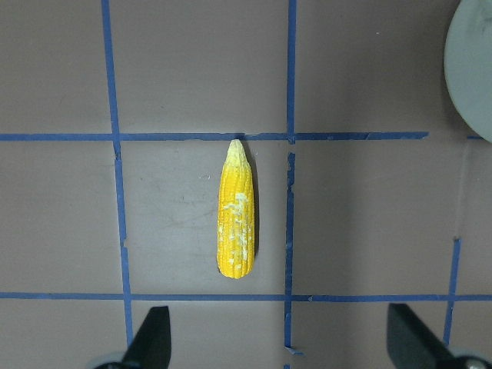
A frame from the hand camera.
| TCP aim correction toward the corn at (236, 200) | 0.028 m left and 0.007 m up |
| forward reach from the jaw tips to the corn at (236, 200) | 0.299 m |
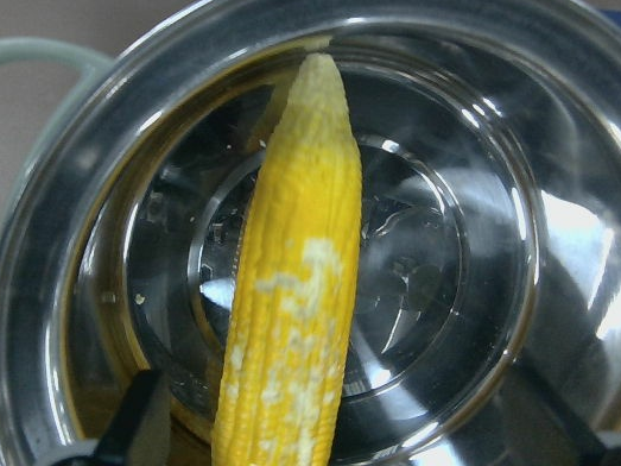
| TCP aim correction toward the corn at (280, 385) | 0.015 m left and 0.028 m down |
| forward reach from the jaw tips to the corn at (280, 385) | 0.053 m |
